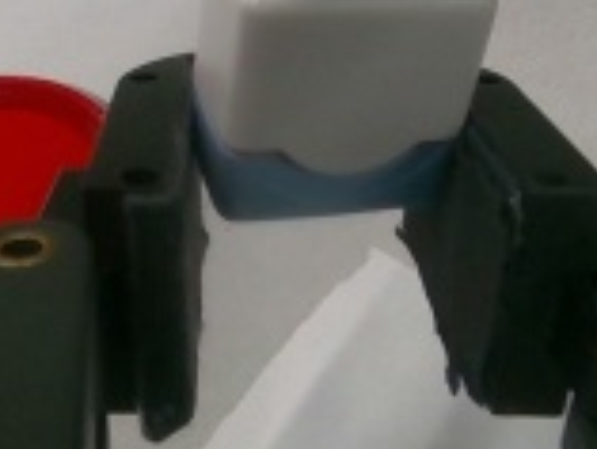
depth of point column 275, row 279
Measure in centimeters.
It's roughly 15.6 centimeters from the lens.
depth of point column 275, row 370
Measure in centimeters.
It's roughly 14.7 centimeters from the lens.
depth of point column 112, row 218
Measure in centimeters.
It's roughly 7.9 centimeters from the lens.
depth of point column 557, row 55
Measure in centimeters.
It's roughly 17.7 centimeters from the lens.
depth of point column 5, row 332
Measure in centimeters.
It's roughly 6.3 centimeters from the lens.
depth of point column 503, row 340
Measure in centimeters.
It's roughly 8.5 centimeters from the lens.
